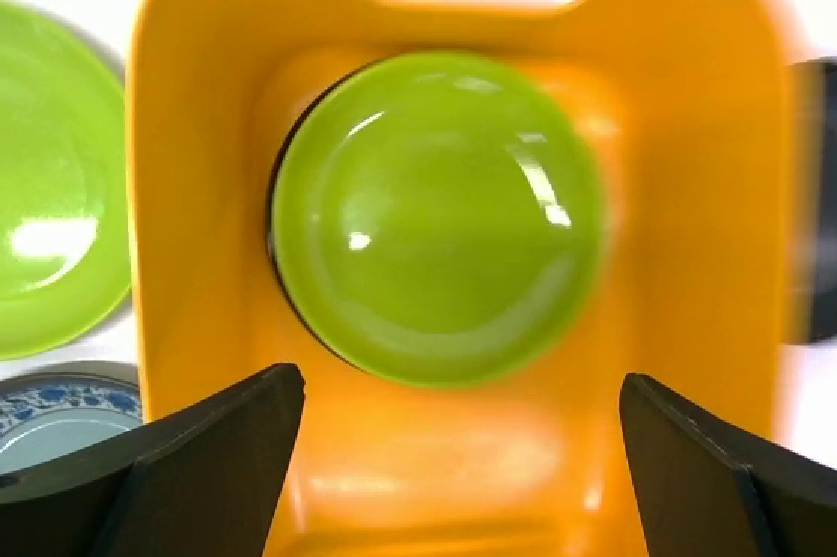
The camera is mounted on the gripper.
### If the robot turned its wrist camera as little as possible so that the blue patterned plate located at (x=54, y=416) ended up dead centre, would it turn right or left? Return JSON.
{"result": "left"}

### Of two statements, 'the blue patterned plate located at (x=54, y=416) is left of the centre' and 'the blue patterned plate located at (x=54, y=416) is right of the centre', which is true, the first or the second? Return JSON.
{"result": "the first"}

